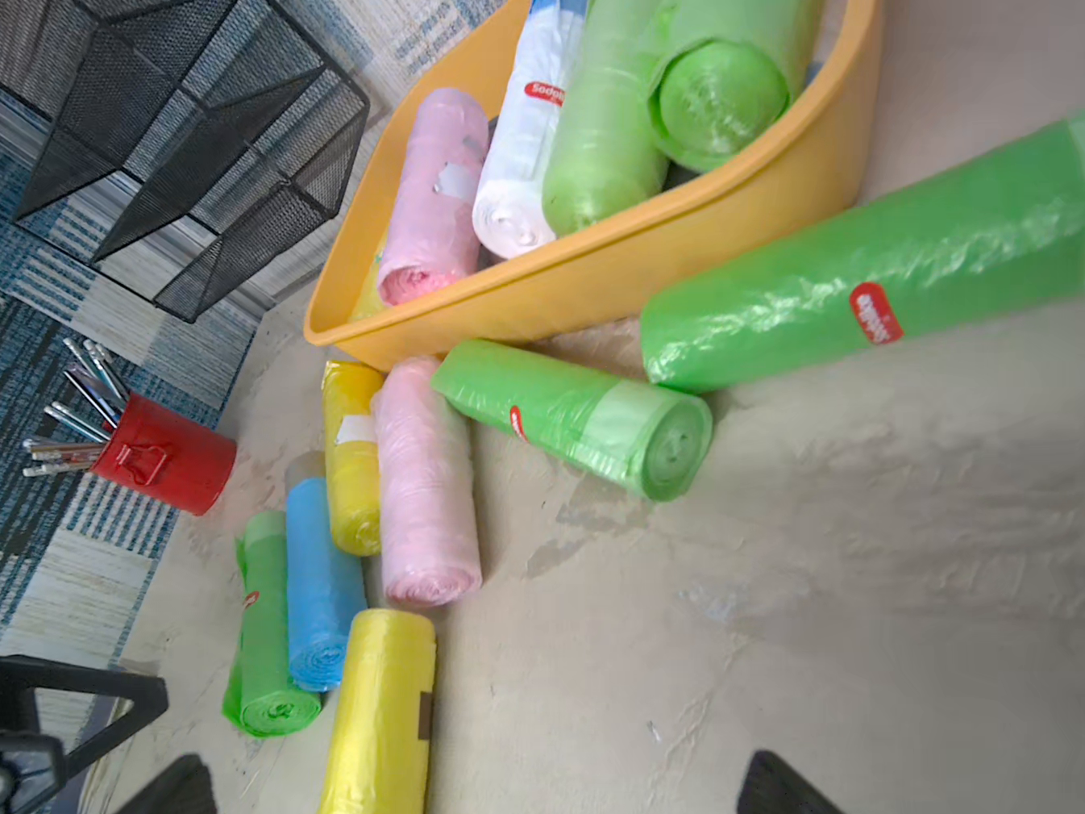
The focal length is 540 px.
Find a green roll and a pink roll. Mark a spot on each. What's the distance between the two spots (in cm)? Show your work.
Green roll: at (635, 432), depth ~ 20.8 cm
Pink roll: at (430, 559), depth ~ 26.4 cm
Gap in the image plane ~ 9.8 cm
Depth gap = 26.4 - 20.8 = 5.6 cm
Total distance = sqrt(gap in the image plane**2 + depth gap**2) = sqrt(9.8**2 + 5.6**2) = 11.3 cm
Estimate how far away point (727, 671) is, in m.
0.191
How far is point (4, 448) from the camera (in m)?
0.618
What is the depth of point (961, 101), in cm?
21.1
